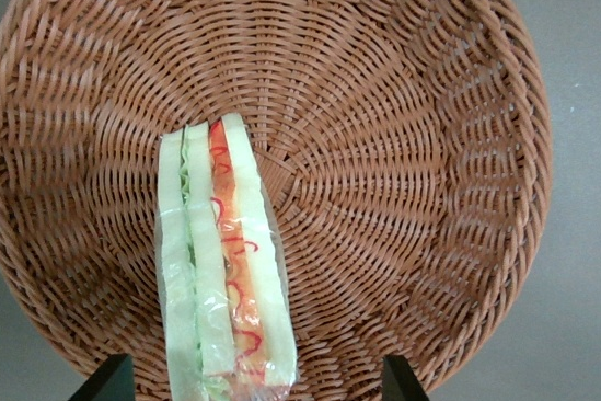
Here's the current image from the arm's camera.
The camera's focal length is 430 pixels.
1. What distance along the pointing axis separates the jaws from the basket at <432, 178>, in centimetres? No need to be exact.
about 10 cm
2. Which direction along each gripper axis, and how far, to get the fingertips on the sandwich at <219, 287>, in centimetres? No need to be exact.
2 cm to the left, then 3 cm up, then 1 cm forward
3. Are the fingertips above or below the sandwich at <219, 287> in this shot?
below
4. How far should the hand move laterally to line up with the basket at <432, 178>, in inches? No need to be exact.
4 in to the right
